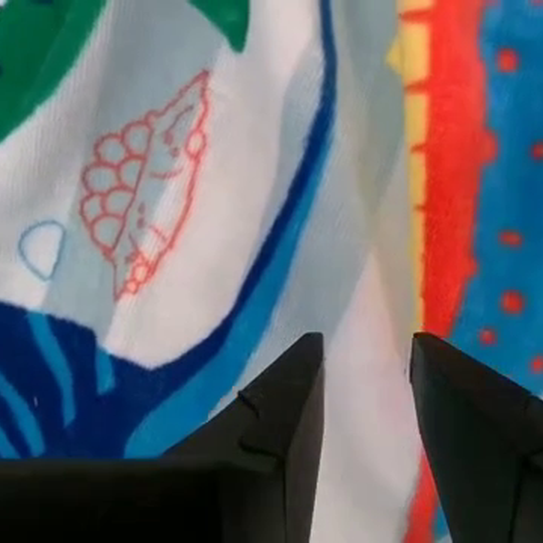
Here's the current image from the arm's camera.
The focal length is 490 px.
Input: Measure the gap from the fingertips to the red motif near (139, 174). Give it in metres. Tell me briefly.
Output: The red motif near (139, 174) is 0.111m away.
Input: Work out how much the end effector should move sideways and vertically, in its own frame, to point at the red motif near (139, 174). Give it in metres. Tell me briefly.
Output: Move the gripper 0.077m to the left and 0.028m up.
